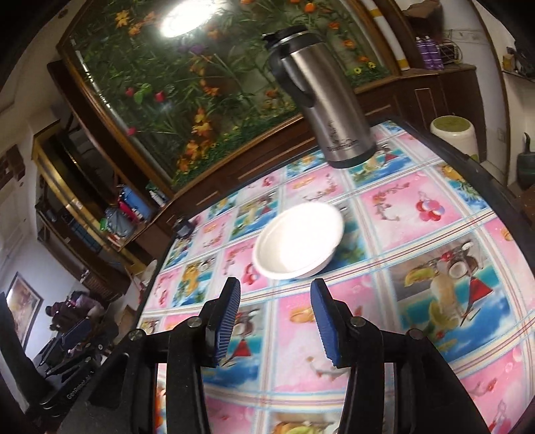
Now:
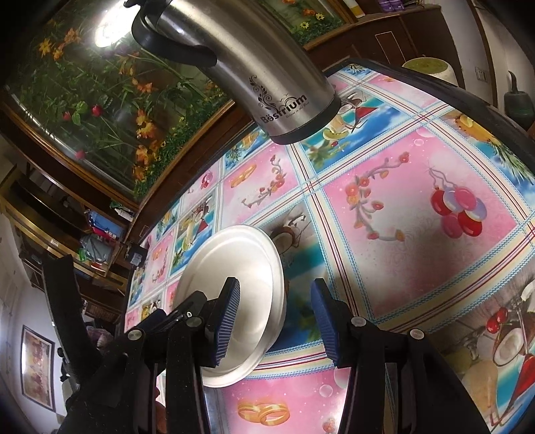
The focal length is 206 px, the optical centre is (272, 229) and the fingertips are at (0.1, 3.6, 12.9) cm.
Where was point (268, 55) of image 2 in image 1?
[340, 108]
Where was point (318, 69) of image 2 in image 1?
[366, 119]
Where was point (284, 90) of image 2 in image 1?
[346, 133]
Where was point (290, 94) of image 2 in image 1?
[349, 137]
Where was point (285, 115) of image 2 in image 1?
[342, 149]
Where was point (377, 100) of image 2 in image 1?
[400, 151]
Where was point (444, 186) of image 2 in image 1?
[424, 199]
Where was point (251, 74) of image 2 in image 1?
[330, 119]
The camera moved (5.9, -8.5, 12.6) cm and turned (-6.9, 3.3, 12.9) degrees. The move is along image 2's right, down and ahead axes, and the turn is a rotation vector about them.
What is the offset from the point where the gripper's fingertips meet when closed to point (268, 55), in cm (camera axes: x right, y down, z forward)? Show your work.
Same point in image 1: (340, 108)
Lens distortion: too large to triangulate
Depth ~ 16.9 cm
Right of the camera ~ -0.5 cm
Down from the camera ~ -19.5 cm
From the fingertips = (right, down, depth) - fingertips = (-0.5, -19.5, 16.9) - (0.1, 3.6, 12.9) = (-0.6, -23.1, 4.0) cm
Would closing now pinch that exact spot? no
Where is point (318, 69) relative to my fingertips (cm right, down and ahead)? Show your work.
Same point in image 1: (366, 119)
Lens distortion: too large to triangulate
Depth ~ 20.5 cm
Right of the camera ~ 6.1 cm
Down from the camera ~ -21.1 cm
From the fingertips = (right, down, depth) - fingertips = (6.1, -21.1, 20.5) - (0.1, 3.6, 12.9) = (6.0, -24.7, 7.6) cm
Would closing now pinch that exact spot? no
